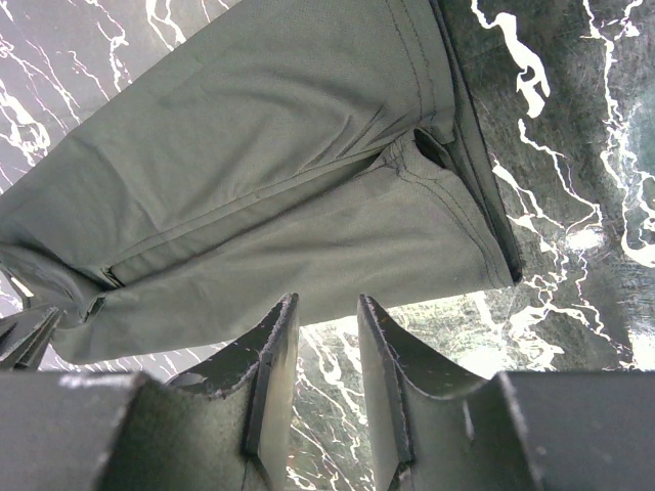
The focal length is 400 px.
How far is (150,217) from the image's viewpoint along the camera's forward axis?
0.349 metres

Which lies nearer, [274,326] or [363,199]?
[274,326]

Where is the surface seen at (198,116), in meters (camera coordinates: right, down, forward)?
(-0.094, -0.094, 0.282)

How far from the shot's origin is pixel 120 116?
0.307 m

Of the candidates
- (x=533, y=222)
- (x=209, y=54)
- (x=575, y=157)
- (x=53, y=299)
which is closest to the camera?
(x=575, y=157)

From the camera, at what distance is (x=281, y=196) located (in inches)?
11.41

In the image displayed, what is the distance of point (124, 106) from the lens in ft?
0.988

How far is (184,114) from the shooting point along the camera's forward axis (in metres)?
0.285

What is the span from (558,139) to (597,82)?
3.0 cm

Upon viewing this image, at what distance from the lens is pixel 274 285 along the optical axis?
0.339 metres

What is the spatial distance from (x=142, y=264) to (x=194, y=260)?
0.074 meters

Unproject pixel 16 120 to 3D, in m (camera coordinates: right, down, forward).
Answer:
(-0.284, -0.117, 0.357)

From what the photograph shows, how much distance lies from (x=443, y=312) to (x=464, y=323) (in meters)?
0.016

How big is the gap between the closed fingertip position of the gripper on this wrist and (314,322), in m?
0.201

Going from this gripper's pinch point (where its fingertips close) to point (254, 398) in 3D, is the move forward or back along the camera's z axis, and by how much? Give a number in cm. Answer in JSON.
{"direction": "back", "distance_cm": 8.2}

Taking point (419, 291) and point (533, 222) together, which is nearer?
point (533, 222)

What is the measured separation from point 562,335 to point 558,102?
0.150 meters

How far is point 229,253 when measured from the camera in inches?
13.33

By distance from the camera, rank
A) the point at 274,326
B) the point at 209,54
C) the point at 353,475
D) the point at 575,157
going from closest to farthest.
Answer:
the point at 274,326
the point at 575,157
the point at 209,54
the point at 353,475

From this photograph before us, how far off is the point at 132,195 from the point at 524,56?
1.021 feet

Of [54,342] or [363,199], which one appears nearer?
[363,199]

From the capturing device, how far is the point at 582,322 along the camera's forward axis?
0.252 meters

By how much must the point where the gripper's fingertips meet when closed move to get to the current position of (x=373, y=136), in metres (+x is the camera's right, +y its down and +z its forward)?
(0.026, -0.086, 0.087)

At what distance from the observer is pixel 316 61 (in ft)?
0.760

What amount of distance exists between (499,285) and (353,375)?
0.165 meters

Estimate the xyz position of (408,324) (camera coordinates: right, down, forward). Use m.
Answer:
(0.059, 0.057, 0.307)

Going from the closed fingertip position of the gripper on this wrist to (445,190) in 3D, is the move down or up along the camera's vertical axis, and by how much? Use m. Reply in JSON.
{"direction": "up", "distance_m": 0.054}
